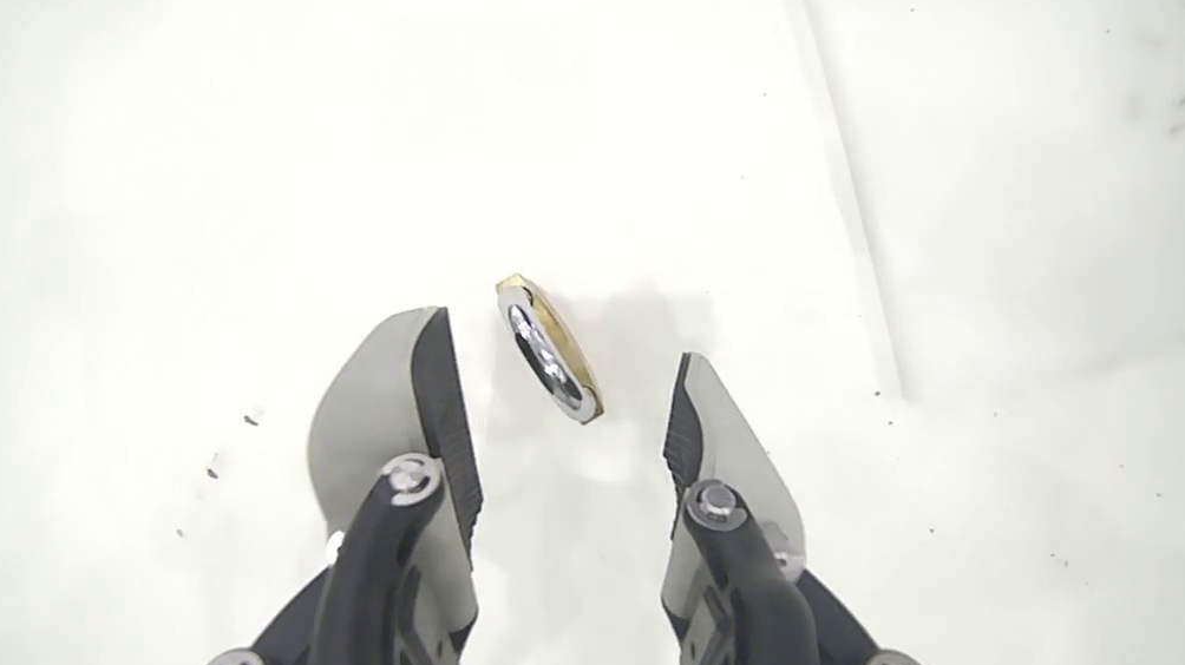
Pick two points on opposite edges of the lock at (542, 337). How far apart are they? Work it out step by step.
Actual size: about 4.6 cm
Edges: (505, 279), (595, 418)
Size in pixels = sqrt((595 - 505)^2 + (418 - 279)^2) = 166 px
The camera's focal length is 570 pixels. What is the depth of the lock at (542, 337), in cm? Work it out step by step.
Distance = focal length * actual size / size in pixels = 570 * 4.6 / 166 = 15.8 cm
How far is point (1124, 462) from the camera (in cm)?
18.3
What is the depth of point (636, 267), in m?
0.180
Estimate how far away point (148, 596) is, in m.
0.196
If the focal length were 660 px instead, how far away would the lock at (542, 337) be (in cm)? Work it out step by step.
Distance = focal length * actual size / size in pixels = 660 * 4.6 / 166 = 18.3 cm
